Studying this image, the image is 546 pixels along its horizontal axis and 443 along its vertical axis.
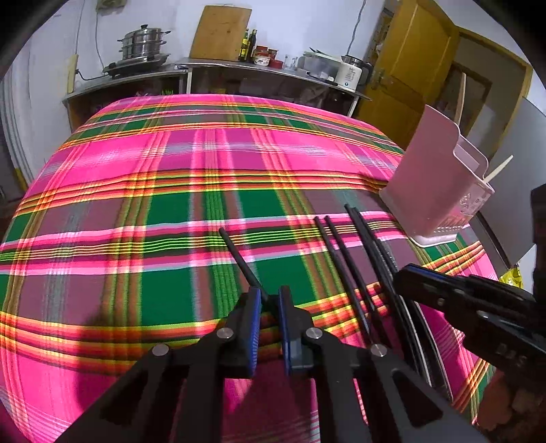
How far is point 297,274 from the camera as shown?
0.147 meters

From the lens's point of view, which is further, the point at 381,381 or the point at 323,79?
the point at 323,79

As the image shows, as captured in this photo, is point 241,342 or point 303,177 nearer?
point 241,342

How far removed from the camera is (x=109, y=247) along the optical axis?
121mm

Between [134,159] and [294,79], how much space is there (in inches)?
57.29

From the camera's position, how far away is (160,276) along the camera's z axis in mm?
121

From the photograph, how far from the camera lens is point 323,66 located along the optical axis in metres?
1.017

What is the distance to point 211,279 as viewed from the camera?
13.0 centimetres

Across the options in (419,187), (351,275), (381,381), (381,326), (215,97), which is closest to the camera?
(381,381)

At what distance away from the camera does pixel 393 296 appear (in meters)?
0.146

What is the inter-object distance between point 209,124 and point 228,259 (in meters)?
0.227

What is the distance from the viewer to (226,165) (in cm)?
20.6

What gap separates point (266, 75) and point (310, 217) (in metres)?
1.438

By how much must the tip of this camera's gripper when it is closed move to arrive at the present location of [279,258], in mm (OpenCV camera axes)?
(6, -20, 21)

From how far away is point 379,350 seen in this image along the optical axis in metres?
0.062

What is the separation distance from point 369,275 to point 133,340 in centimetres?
17.8

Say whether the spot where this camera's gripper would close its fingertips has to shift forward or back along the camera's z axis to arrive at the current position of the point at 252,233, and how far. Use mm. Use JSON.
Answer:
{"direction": "forward", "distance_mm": 29}

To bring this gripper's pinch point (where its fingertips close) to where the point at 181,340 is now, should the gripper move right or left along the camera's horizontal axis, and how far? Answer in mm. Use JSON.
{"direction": "left", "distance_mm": 51}

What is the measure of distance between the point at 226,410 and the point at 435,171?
269 millimetres

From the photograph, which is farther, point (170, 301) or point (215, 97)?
point (215, 97)

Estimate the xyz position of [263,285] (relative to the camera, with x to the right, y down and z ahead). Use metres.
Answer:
(-0.005, 0.031, 0.136)

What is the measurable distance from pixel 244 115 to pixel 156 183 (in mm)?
220

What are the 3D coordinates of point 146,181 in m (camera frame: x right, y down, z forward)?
(-0.118, -0.054, 0.168)

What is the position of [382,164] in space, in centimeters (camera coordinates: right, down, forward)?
(20.0, -13.4, 32.1)

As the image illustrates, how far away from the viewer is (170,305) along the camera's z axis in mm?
112

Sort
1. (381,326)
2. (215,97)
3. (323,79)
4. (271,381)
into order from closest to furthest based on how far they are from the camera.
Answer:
(271,381) → (381,326) → (215,97) → (323,79)

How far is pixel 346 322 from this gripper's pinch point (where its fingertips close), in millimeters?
57
